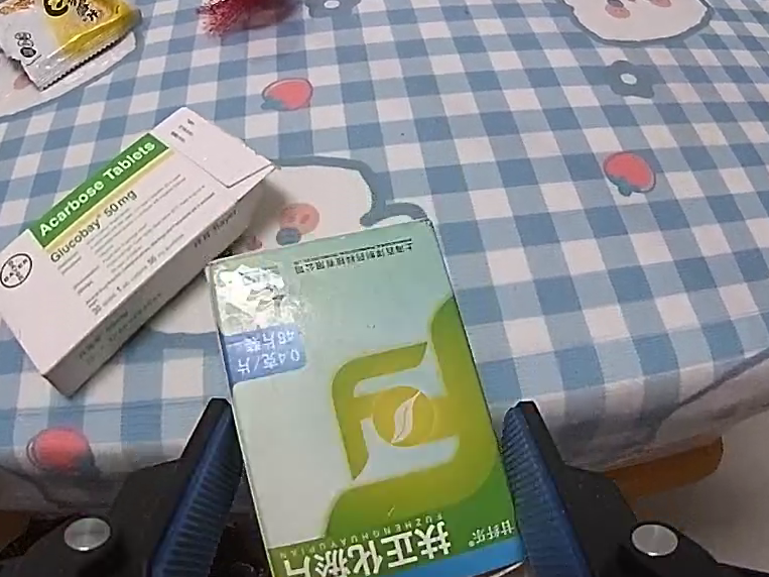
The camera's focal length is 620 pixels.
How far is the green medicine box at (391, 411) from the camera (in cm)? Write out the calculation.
Actual size ≈ 4.7 cm
Endpoints: (242, 446), (482, 391)
Size in the image = √((482 − 242)² + (446 − 391)²) = 246 px
Depth = focal length × actual size / size in the image = 620 × 4.7 / 246 = 11.8 cm
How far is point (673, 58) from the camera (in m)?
0.298
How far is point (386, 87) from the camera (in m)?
0.284
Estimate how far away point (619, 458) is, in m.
0.253
